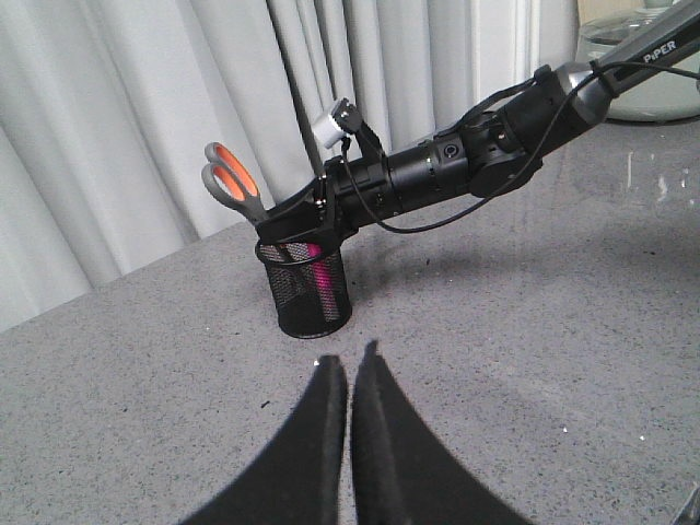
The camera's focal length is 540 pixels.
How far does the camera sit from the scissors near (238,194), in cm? Approximately 50 cm.
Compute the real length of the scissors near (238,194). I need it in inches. Approximately 3 in.
